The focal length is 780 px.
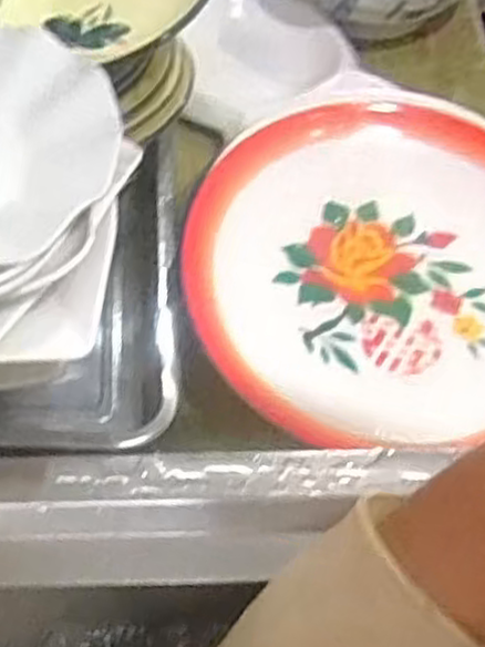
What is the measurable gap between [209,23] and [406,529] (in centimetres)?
54.8

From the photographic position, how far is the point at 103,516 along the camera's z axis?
0.397 metres

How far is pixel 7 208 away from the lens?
1.354 ft

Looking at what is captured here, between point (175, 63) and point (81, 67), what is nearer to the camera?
point (81, 67)

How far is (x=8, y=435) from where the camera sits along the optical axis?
45.1cm

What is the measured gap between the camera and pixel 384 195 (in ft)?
1.966

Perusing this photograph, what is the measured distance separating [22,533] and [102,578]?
0.049m

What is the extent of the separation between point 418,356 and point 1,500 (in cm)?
28.7

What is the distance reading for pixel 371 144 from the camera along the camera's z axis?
0.601 m

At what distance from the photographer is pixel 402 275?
57.4cm

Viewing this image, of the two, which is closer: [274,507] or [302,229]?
[274,507]

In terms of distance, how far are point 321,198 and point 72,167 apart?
0.707 ft

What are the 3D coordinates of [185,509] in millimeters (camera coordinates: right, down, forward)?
(-29, 98, 406)

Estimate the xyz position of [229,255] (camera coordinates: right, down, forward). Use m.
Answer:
(-0.011, -0.042, 0.547)

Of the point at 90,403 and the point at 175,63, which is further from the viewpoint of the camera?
the point at 175,63

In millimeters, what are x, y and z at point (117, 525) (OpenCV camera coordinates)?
(-64, 105, 396)

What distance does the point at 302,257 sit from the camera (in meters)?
0.568

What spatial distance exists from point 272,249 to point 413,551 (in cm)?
29.4

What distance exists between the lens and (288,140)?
59.1cm

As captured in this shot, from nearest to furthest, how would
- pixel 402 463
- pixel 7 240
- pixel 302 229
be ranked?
pixel 7 240 → pixel 402 463 → pixel 302 229

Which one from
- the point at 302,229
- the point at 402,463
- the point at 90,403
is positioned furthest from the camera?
the point at 302,229

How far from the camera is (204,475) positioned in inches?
16.29

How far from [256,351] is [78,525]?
0.173 meters
